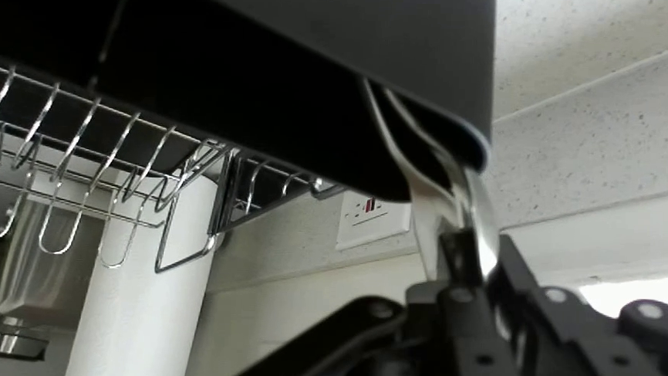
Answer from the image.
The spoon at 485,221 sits 147 millimetres from the camera.
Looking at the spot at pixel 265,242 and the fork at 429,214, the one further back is the spot at pixel 265,242.
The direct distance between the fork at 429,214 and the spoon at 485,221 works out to 19 millimetres.
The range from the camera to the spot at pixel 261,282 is 820 millimetres.
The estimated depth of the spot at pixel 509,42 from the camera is 404 millimetres.
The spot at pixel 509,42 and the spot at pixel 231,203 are 232 millimetres apart.
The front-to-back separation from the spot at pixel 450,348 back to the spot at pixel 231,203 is 317 millimetres.
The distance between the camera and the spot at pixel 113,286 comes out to 645 millimetres.
